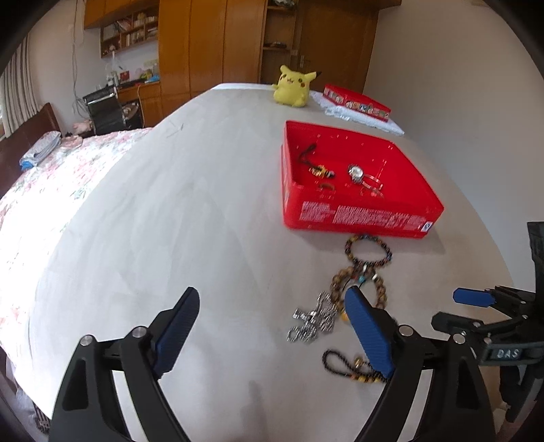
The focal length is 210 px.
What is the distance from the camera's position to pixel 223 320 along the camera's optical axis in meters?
0.18

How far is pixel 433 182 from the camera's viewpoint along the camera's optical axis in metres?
0.44

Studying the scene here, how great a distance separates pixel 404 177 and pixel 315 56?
257.3cm

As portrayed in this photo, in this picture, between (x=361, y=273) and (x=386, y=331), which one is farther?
(x=361, y=273)

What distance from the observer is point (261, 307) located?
0.645ft

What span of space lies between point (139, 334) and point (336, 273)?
8.32 inches

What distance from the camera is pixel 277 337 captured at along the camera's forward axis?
178mm

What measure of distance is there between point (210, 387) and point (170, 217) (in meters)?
0.22

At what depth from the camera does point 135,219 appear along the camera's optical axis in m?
0.26

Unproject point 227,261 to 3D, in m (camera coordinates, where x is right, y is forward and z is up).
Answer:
(-0.050, 0.228, -0.034)

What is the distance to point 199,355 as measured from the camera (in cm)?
15.6

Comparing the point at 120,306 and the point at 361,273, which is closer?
the point at 120,306

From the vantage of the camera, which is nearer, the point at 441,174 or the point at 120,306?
the point at 120,306

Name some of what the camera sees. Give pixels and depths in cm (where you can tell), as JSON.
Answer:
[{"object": "silver chain", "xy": [311, 321]}, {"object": "dark bead strand", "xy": [354, 369]}, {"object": "red tray", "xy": [360, 218], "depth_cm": 25.3}, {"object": "yellow plush toy", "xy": [294, 87], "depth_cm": 59.7}, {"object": "watch", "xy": [355, 172], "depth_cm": 36.2}, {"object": "multicoloured bead bracelet", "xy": [369, 250]}]

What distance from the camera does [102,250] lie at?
8.43 inches

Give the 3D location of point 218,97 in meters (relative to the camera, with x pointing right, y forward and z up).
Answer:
(-0.219, 0.704, 0.549)

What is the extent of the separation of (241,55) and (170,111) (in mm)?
1016

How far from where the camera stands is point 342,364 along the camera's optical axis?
0.16 m
